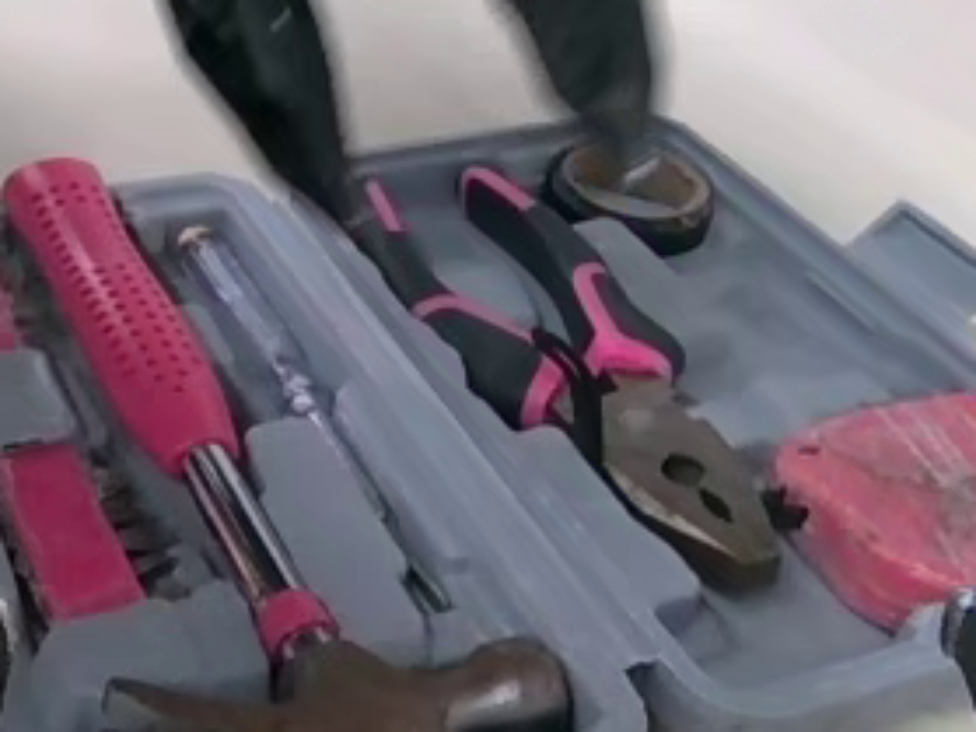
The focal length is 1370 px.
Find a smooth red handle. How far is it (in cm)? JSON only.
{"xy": [152, 366], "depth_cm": 27.8}
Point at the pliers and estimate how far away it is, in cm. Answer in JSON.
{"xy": [680, 478], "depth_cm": 26.8}
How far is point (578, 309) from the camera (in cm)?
30.1
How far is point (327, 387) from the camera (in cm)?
28.9
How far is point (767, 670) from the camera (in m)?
0.242
